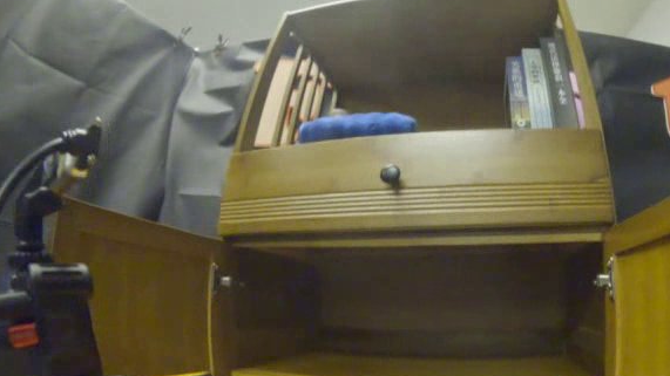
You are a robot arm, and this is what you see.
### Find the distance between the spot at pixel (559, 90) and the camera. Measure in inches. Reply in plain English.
From the viewpoint of this photo, the spot at pixel (559, 90) is 21.0 in away.

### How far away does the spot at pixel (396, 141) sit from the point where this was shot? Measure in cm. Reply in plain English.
The spot at pixel (396, 141) lies at roughly 49.6 cm from the camera.

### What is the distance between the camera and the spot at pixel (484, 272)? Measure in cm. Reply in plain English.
The spot at pixel (484, 272) lies at roughly 72.6 cm from the camera.

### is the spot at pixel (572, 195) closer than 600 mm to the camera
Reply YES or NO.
YES.

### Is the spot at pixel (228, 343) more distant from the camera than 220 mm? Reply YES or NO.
YES.

